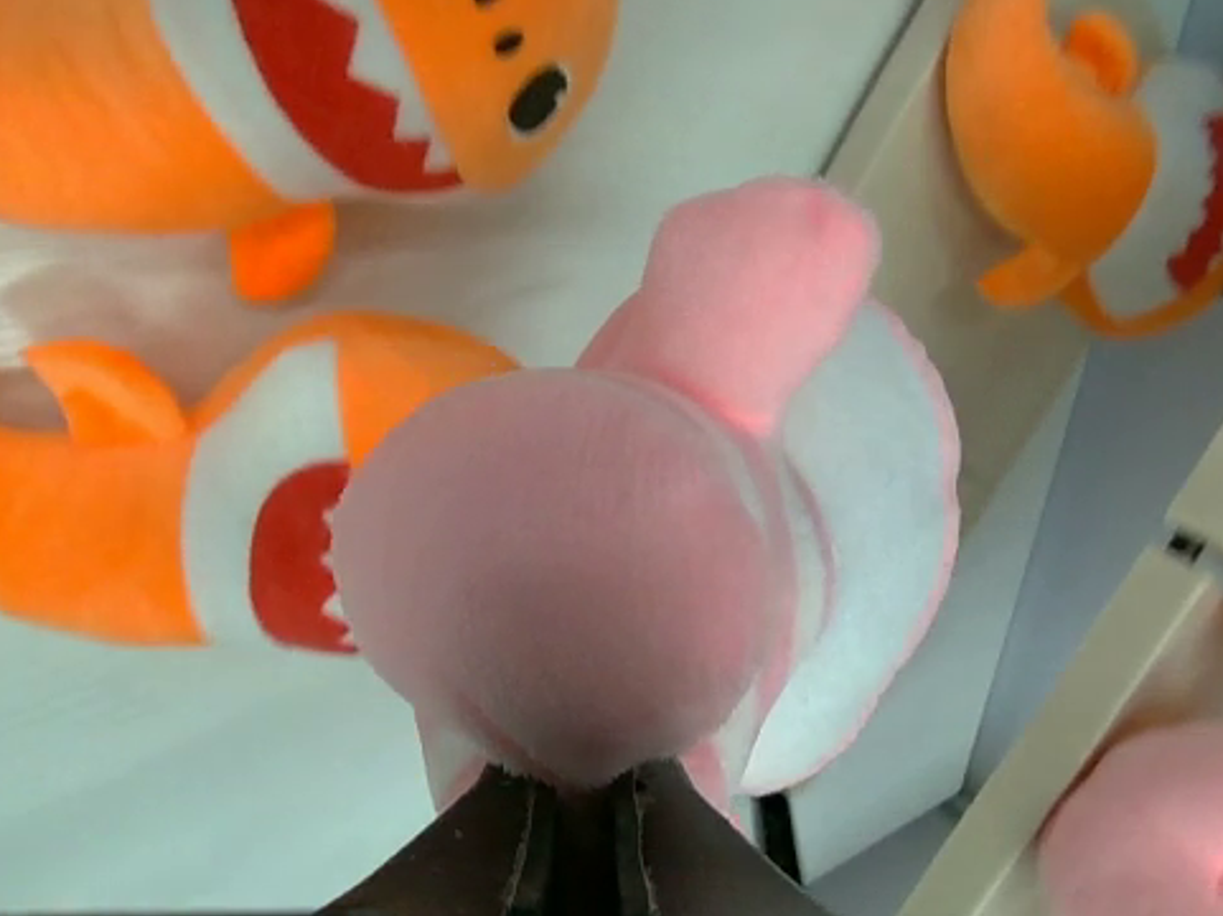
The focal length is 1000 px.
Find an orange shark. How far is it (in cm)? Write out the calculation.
Position in the image: (1122, 169)
Edge pixels: (1087, 15), (1146, 332)
Size in the image = √((1146 - 1087)² + (332 - 15)²) = 322 px
Real size ≈ 14.2 cm
Distance from the camera = focal length × real size / size in the image = 1000 × 14.2 / 322 = 44.1 cm
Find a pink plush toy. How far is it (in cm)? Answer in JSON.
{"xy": [677, 545], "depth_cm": 11.6}
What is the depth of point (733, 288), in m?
0.152
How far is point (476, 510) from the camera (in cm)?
11.7
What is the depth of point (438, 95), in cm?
24.5
